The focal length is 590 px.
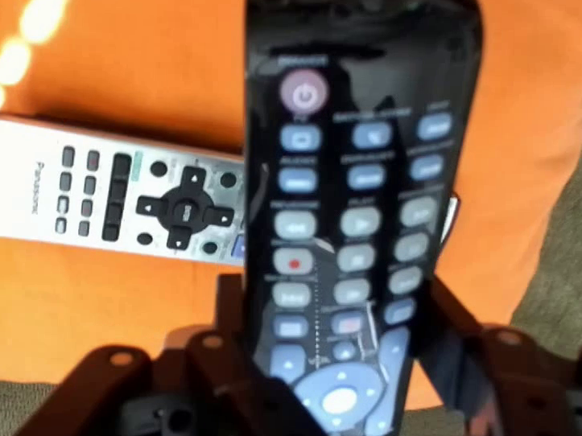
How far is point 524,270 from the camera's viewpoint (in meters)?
0.325

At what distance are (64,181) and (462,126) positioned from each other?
146mm

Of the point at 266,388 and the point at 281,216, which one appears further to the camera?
the point at 281,216

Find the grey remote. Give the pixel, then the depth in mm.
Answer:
[25, 182], 211 mm

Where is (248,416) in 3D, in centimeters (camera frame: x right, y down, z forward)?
(-0.7, 3.1, 9.2)

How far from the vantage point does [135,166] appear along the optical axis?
0.216 meters

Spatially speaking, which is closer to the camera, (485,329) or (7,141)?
(485,329)

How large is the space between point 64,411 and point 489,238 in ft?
0.781

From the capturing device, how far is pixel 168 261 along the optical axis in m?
0.256

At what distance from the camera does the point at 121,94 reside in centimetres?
21.9

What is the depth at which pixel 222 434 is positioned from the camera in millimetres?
99

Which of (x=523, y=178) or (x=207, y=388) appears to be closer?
(x=207, y=388)

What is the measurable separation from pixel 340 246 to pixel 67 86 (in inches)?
5.43

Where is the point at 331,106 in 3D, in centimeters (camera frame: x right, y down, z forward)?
(0.7, -2.1, 11.6)

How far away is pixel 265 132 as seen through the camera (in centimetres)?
11.7

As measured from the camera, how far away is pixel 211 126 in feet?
0.749

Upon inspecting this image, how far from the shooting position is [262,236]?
0.129 metres

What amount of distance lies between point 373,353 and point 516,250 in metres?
0.183

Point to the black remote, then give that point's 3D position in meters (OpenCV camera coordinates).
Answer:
(359, 222), at (0.014, 0.001, 0.130)
